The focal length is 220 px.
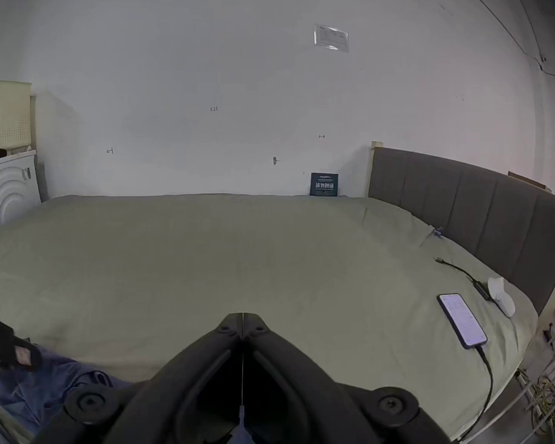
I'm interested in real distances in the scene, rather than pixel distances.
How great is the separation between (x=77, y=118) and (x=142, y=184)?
652 millimetres

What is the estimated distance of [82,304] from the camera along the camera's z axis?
28.5cm

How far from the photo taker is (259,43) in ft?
3.070

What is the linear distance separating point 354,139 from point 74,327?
1465 mm

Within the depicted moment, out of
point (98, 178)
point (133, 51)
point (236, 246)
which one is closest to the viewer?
point (236, 246)

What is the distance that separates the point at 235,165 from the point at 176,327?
0.986 m

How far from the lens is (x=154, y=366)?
0.231 meters

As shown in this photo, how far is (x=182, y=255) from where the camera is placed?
515 mm

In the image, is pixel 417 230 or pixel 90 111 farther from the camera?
pixel 90 111

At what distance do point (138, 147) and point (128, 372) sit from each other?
3.866ft

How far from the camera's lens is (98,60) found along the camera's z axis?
748mm

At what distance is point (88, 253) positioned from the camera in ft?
1.453

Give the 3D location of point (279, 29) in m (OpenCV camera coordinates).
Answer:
(0.057, -1.085, 0.921)

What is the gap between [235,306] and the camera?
1.232 ft

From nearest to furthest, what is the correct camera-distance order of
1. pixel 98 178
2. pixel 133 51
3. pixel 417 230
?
1. pixel 417 230
2. pixel 133 51
3. pixel 98 178

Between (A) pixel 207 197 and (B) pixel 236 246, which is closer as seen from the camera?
(B) pixel 236 246

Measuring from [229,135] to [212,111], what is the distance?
0.160 metres

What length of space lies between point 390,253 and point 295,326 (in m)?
0.396

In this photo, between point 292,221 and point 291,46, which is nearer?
point 292,221

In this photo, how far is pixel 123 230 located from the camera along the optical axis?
60.1cm

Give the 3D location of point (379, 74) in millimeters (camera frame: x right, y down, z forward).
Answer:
(691, -930, 1103)

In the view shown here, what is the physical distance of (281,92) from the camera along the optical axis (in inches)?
41.87

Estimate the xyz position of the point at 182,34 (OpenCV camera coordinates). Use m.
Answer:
(-0.485, -1.050, 0.828)
